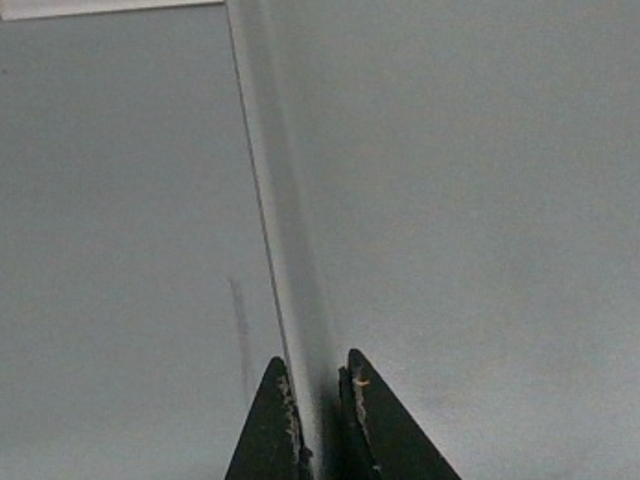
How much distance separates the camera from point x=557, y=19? About 147 mm.
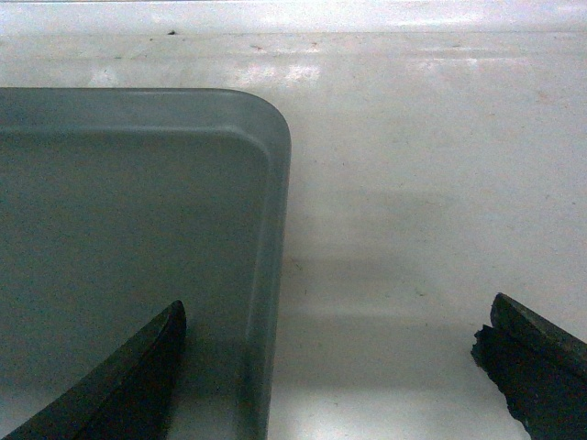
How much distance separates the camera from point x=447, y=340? About 100 mm.
